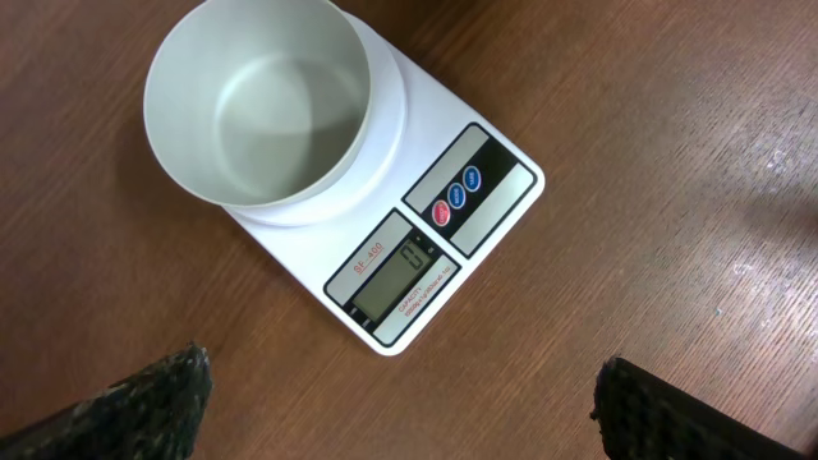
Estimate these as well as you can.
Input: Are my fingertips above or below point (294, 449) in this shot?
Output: In the shot, the fingertips are above point (294, 449).
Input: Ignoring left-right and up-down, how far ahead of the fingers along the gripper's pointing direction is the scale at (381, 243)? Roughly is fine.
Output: 0.16 m more.
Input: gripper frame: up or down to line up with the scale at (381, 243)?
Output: Move the gripper down.
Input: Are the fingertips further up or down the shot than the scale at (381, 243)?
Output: The fingertips are further down in the shot.
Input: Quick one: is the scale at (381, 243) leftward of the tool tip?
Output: yes
